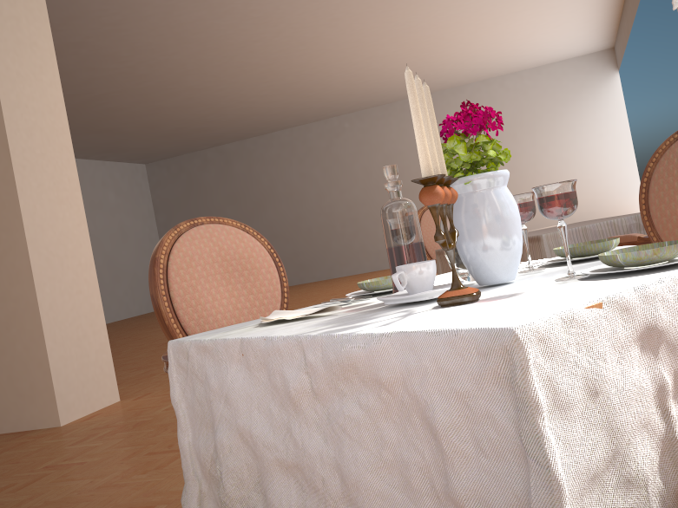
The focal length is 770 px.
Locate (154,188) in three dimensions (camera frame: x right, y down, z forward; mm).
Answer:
(-5058, -1801, 20964)

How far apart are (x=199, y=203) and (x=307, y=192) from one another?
3113 millimetres

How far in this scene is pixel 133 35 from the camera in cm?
993

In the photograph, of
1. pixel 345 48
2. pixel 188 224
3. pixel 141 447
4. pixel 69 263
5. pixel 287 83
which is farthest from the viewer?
pixel 287 83

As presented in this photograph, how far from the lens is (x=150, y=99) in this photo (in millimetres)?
13623

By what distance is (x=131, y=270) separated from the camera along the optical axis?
19491mm

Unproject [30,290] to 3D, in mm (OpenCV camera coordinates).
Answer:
(-1937, 232, 4777)

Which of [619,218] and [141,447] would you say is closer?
[619,218]

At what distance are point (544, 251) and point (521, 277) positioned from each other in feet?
6.40

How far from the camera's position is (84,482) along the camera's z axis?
10.7 ft

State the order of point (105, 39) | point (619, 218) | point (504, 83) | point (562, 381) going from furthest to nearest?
point (504, 83)
point (105, 39)
point (619, 218)
point (562, 381)

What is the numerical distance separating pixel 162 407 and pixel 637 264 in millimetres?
4168

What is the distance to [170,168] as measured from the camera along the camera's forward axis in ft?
68.2

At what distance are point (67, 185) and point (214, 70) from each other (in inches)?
304

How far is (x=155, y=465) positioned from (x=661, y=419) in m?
2.80

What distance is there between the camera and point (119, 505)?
281cm

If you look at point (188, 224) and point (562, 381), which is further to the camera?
point (188, 224)

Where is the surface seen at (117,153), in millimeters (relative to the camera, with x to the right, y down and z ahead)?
(-5390, -2441, 18531)

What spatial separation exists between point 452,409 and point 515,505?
112 millimetres

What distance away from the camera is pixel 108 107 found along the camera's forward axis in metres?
13.6

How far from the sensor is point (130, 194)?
2005 centimetres

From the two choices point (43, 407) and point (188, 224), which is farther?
point (43, 407)

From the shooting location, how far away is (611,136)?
17.4m
